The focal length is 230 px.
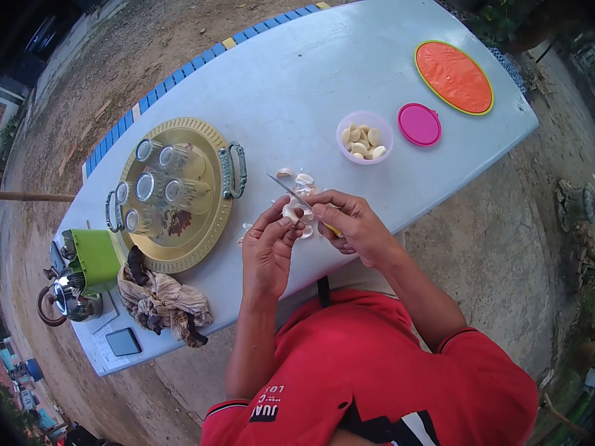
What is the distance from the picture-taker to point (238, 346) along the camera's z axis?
318 mm

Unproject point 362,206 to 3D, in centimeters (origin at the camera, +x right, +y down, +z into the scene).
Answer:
(8.8, -2.3, 30.1)

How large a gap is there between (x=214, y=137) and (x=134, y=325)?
1.746 feet

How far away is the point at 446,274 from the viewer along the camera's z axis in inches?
37.96

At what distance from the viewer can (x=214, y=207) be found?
0.430 meters

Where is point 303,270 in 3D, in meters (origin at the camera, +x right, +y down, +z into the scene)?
(0.011, 0.084, 0.406)

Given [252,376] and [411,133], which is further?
[411,133]

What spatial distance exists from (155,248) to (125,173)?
0.205m

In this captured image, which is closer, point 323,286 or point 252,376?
point 252,376

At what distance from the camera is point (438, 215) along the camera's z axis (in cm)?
98.8

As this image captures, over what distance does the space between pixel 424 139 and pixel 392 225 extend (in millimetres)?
189

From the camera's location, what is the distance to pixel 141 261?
41.2 centimetres

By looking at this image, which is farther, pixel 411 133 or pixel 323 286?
pixel 323 286

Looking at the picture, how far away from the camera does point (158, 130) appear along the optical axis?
42.4cm

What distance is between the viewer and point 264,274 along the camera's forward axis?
30.0cm

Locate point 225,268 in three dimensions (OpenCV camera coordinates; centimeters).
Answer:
(-14.2, 8.8, 42.8)

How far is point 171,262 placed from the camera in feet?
1.341

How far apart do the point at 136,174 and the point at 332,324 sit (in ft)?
1.764

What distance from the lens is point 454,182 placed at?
37.8cm

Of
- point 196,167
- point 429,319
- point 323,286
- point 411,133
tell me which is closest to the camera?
point 429,319

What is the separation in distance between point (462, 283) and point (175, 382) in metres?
1.949

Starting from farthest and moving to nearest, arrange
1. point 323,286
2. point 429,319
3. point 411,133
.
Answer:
point 323,286 → point 411,133 → point 429,319

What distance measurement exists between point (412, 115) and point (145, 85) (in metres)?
1.861
